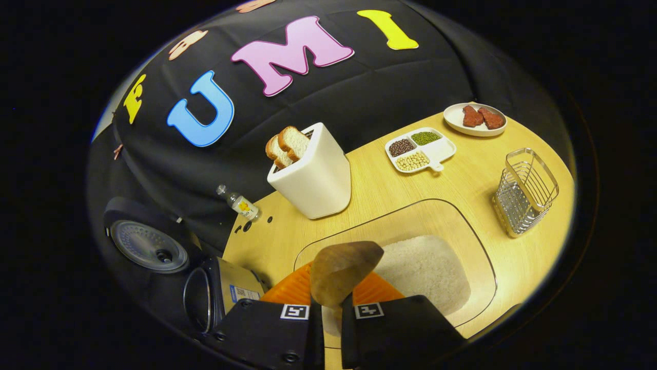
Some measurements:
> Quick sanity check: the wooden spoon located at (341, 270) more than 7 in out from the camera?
No.
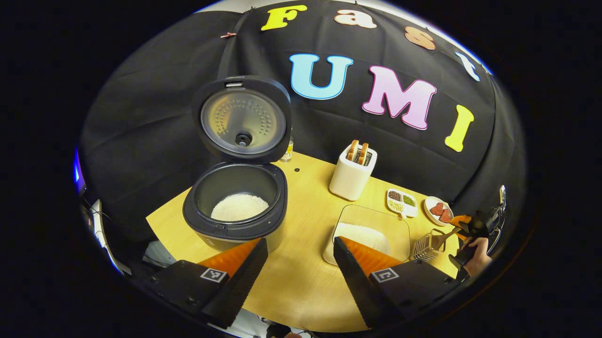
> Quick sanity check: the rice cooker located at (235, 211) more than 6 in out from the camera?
Yes.
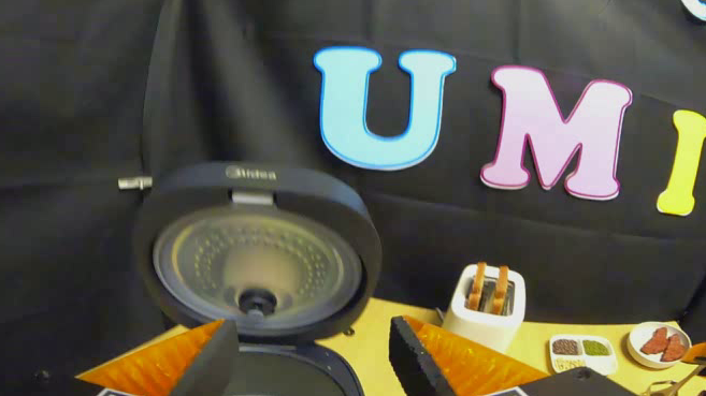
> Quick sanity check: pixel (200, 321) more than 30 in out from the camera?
No.
